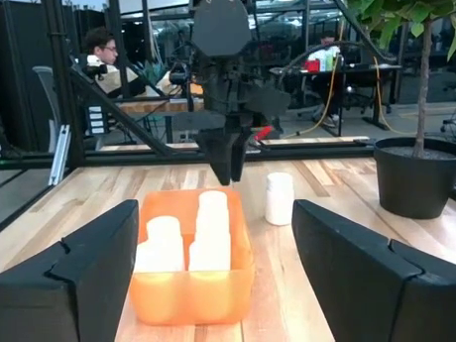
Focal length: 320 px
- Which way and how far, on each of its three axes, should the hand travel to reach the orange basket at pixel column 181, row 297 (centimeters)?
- 2.0cm to the left, 15.3cm down and 12.7cm forward
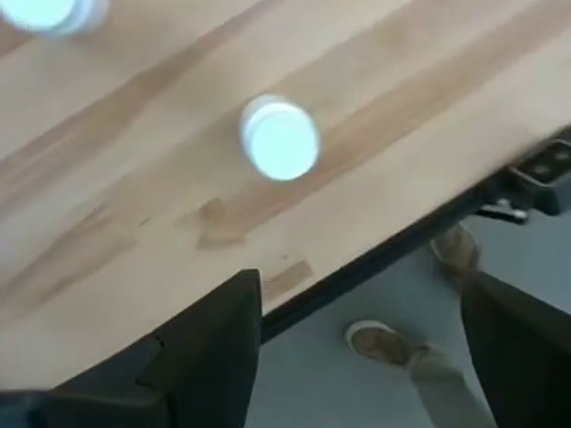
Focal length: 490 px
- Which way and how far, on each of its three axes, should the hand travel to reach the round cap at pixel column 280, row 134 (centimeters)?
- 3.1cm to the left, 0.4cm up and 15.6cm forward
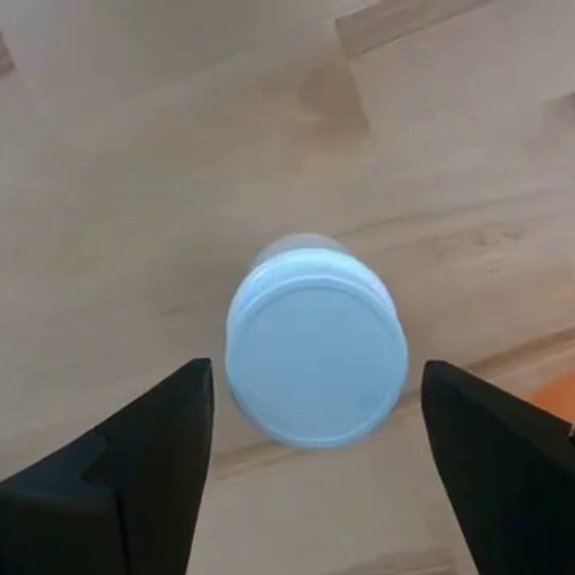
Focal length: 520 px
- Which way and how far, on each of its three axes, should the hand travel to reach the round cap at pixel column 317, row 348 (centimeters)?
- 0.2cm to the left, 1.1cm up and 0.7cm back
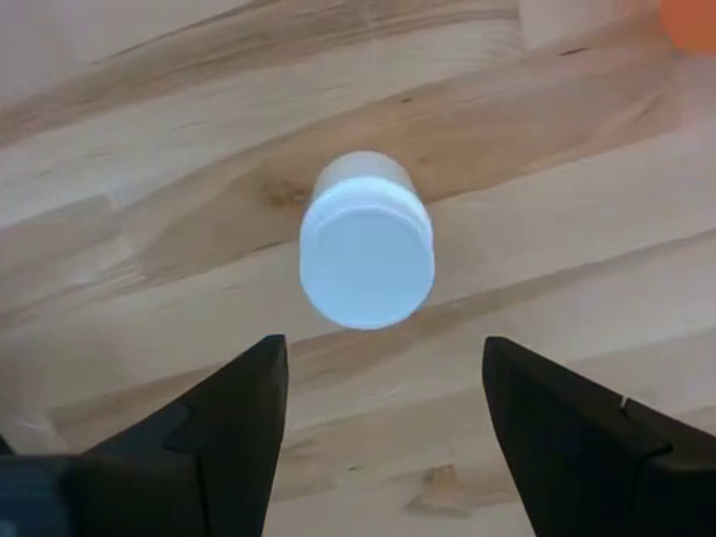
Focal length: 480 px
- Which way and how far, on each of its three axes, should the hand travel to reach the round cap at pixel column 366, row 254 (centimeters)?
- 0.4cm to the left, 1.7cm up and 2.4cm forward
